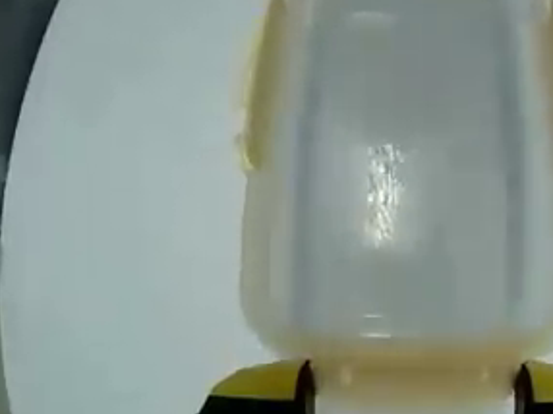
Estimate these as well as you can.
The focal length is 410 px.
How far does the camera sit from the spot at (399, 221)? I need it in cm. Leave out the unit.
17

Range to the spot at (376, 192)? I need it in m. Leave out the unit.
0.18

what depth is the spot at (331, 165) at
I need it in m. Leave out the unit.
0.19

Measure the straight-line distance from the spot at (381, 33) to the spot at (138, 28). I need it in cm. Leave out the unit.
16

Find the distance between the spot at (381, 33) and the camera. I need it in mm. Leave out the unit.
193

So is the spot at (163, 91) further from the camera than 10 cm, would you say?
yes

